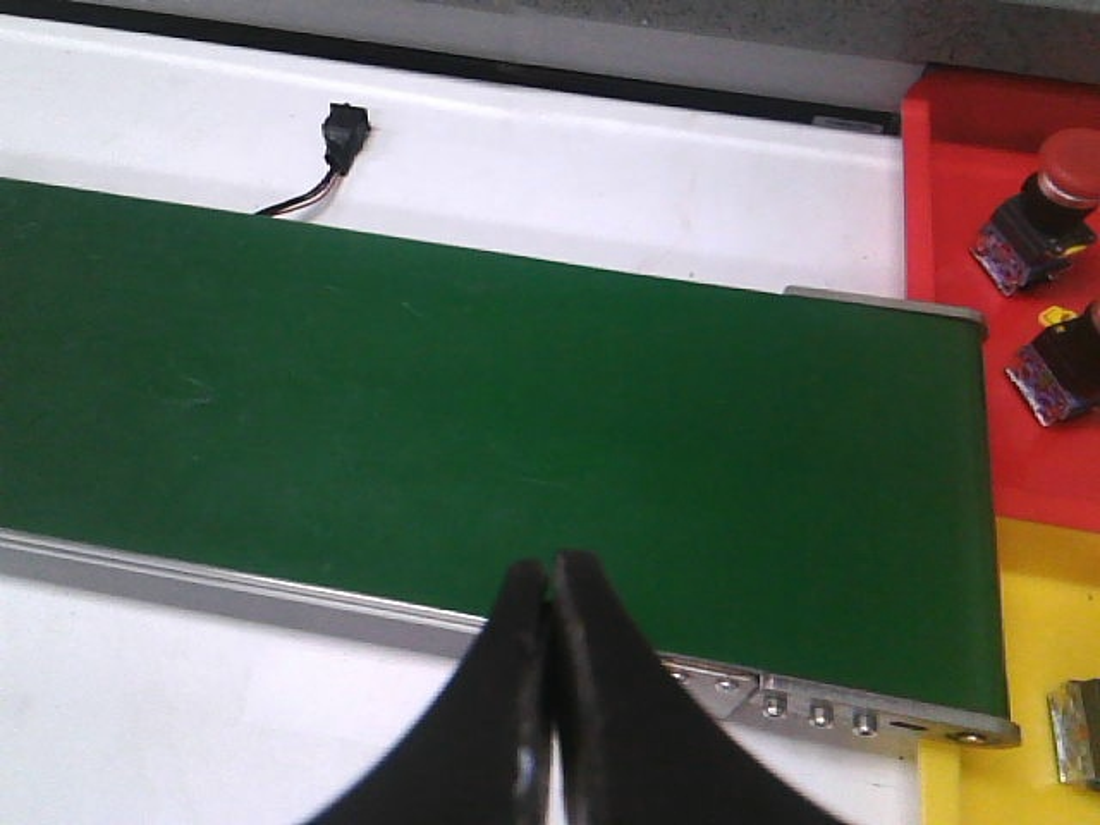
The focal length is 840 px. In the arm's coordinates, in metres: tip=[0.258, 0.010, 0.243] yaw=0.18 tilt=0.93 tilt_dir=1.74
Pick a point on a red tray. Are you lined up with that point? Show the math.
Red tray: pixel (965, 224)
Spot straight below the gripper: (562, 794)
Gap right in the image ≈ 0.214 m
Gap up in the image ≈ 0.273 m
Image right, in the arm's axes = (cos(yaw), sin(yaw)) = (cos(0.18), sin(0.18)) = (0.984, 0.179)
Image up, in the arm's axes = (-sin(yaw), cos(yaw)) = (-0.179, 0.984)
Move = gap right · image right + gap up · image up = 0.214 · (0.984, 0.179) + 0.273 · (-0.179, 0.984) = (0.162, 0.307) m
Target = tip + move = (0.258, 0.010) + (0.162, 0.307) = (0.420, 0.317) m
Length of the move = √(0.162² + 0.307²) = 0.347 m
Lined up (within 0.02 m)? 0.347 ≥ 0.02, so no
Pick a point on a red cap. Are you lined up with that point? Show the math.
Red cap: pixel (1069, 164)
Spot straight below the gripper: (562, 794)
Gap right in the image ≈ 0.219 m
Gap up in the image ≈ 0.237 m
Image right, in the arm's axes = (cos(yaw), sin(yaw)) = (cos(0.18), sin(0.18)) = (0.984, 0.179)
Image up, in the arm's axes = (-sin(yaw), cos(yaw)) = (-0.179, 0.984)
Move = gap right · image right + gap up · image up = 0.219 · (0.984, 0.179) + 0.237 · (-0.179, 0.984) = (0.173, 0.272) m
Target = tip + move = (0.258, 0.010) + (0.173, 0.272) = (0.431, 0.282) m
Length of the move = √(0.173² + 0.272²) = 0.322 m
Lined up (within 0.02 m)? 0.322 ≥ 0.02, so no
